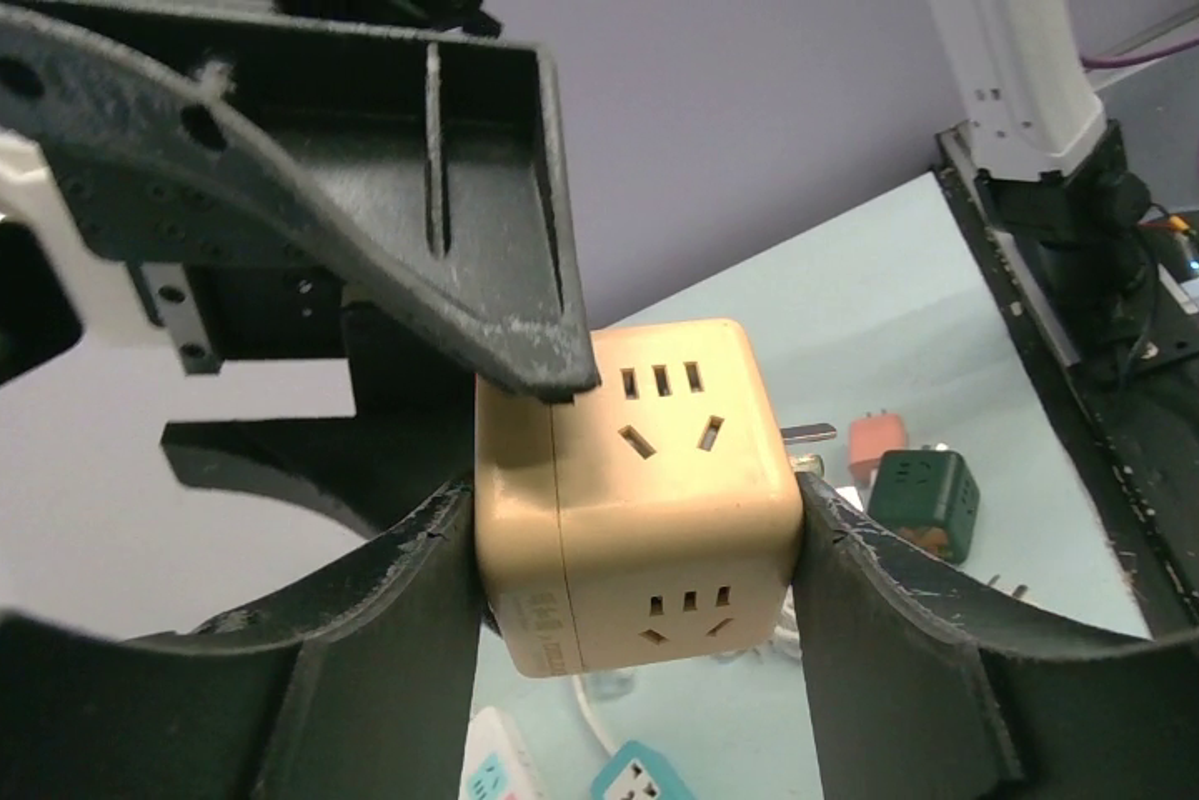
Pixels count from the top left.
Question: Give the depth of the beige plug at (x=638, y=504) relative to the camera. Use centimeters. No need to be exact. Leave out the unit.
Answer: 12

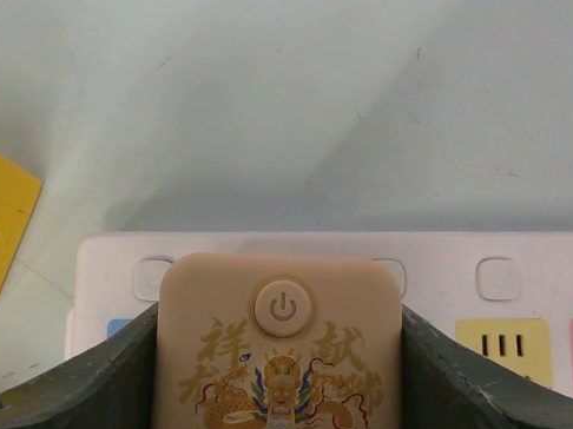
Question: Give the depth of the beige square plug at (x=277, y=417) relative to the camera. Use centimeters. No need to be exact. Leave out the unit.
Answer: 11

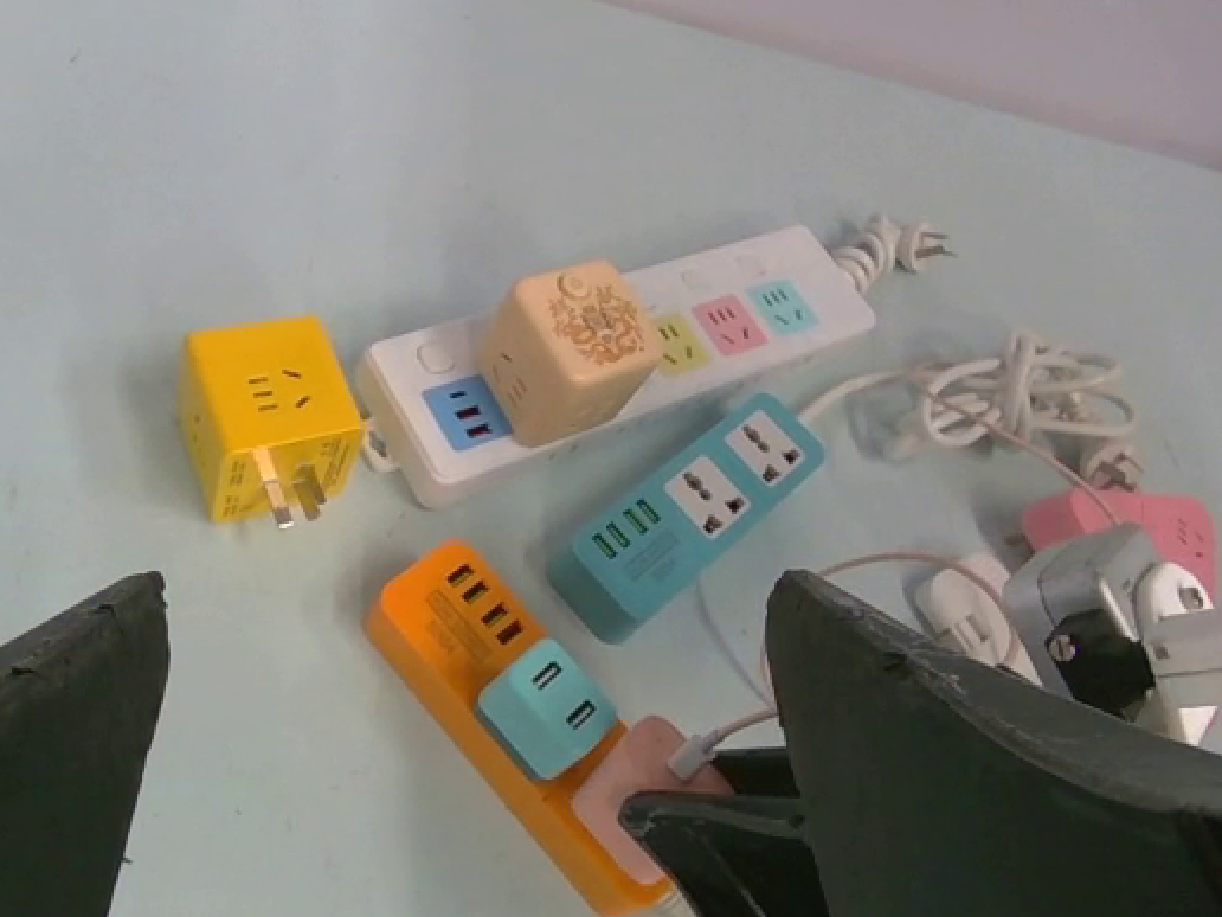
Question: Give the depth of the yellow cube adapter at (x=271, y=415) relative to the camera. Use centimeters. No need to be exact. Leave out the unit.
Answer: 40

